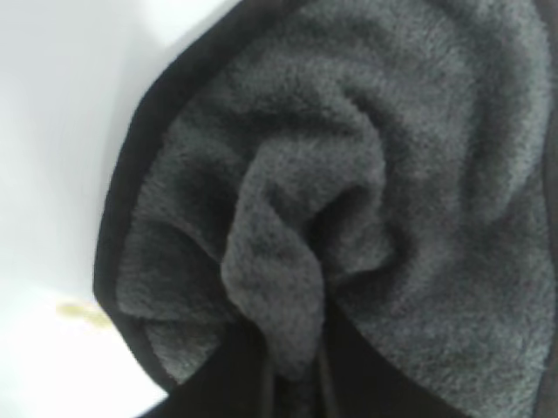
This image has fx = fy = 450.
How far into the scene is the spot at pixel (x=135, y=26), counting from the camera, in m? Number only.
0.117
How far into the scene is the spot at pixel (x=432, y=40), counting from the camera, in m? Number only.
0.120
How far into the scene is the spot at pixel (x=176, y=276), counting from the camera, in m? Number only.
0.127
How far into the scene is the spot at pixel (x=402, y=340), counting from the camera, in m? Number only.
0.135
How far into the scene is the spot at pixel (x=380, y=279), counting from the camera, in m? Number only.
0.133
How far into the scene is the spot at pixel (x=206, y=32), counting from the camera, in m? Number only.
0.119
